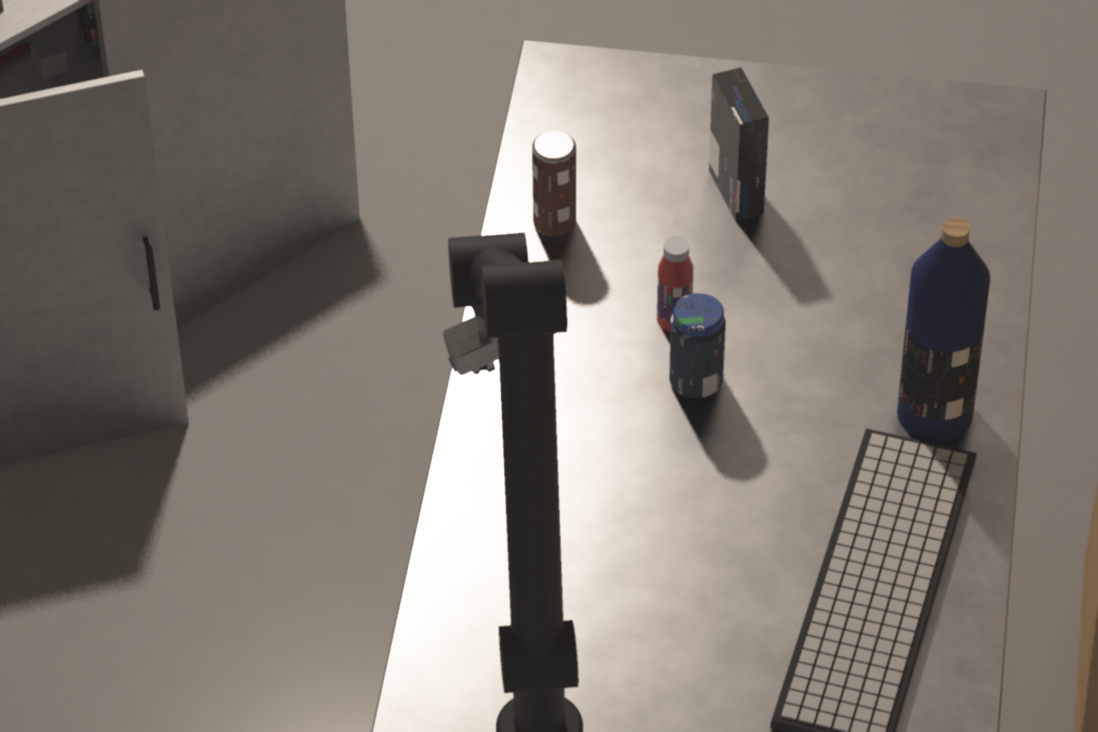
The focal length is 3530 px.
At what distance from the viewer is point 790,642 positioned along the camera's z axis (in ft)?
12.681

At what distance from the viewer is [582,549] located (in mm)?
3954

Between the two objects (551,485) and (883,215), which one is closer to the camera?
(551,485)

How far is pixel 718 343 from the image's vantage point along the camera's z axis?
4.038 meters

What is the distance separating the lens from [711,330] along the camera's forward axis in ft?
13.176

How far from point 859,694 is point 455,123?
2146 millimetres

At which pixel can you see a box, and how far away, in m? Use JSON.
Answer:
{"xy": [739, 143], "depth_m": 4.192}

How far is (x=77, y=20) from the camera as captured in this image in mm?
5066

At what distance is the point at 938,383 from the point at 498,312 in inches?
31.10

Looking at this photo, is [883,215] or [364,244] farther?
[364,244]

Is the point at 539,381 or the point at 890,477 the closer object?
the point at 539,381

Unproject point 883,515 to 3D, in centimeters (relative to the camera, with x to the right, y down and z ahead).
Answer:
(37.5, 16.8, 396.1)

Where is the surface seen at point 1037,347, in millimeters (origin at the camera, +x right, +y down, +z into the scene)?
(749, -28, 5415)

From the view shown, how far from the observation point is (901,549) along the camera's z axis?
3.929 meters

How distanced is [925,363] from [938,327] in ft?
0.221

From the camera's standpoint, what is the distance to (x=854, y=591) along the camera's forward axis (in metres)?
3.893

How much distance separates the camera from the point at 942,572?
3.920 m

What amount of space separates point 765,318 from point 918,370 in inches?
10.55

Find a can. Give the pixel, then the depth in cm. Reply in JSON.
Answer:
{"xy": [554, 183], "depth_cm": 420.4}
